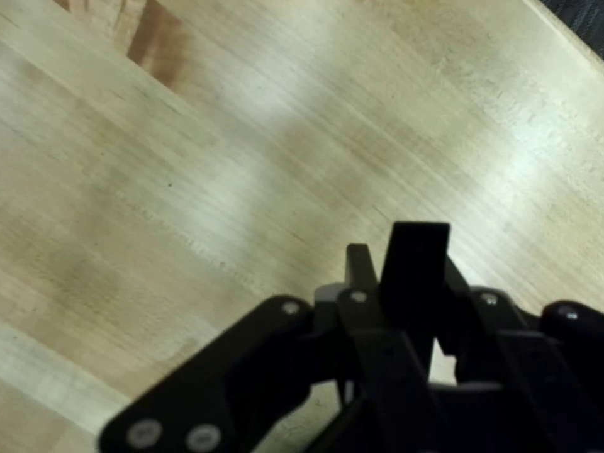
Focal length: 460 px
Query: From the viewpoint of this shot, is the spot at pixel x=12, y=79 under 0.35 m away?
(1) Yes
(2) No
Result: (1) Yes
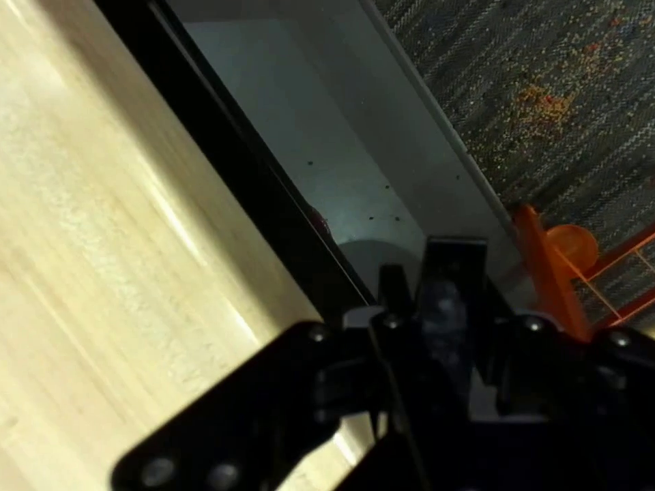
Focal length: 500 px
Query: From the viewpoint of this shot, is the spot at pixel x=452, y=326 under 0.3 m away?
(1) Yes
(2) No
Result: (1) Yes
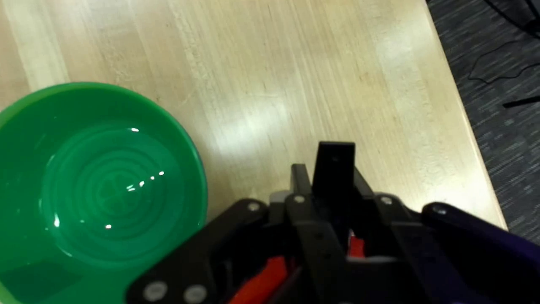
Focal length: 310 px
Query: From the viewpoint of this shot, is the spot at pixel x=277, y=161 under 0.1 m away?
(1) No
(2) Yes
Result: (1) No
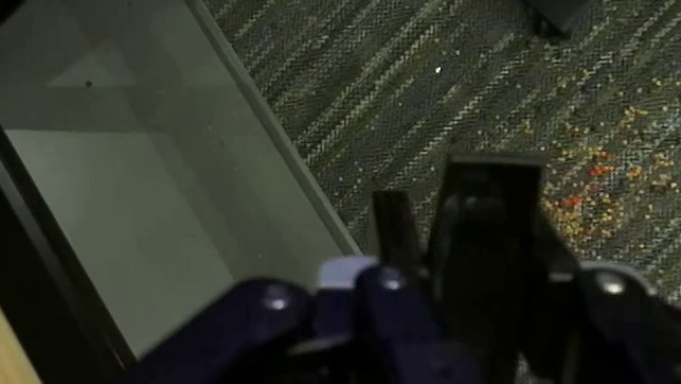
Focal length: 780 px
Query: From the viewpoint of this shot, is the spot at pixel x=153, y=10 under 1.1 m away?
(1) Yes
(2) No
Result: (2) No
